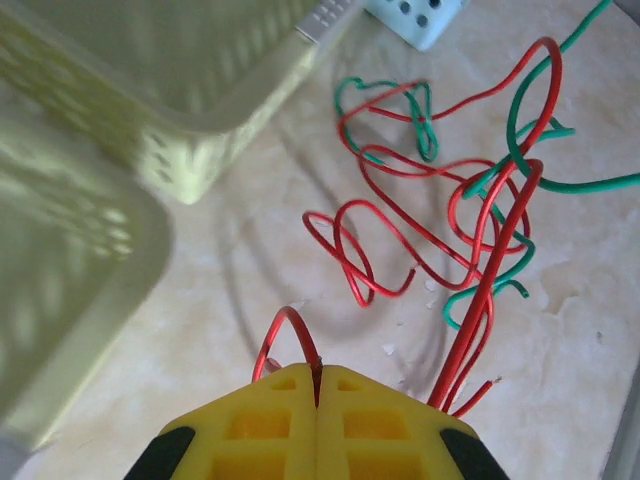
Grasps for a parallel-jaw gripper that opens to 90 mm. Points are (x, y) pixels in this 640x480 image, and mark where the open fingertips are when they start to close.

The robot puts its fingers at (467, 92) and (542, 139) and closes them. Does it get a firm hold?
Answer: Yes

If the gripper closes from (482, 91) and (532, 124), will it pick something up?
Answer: Yes

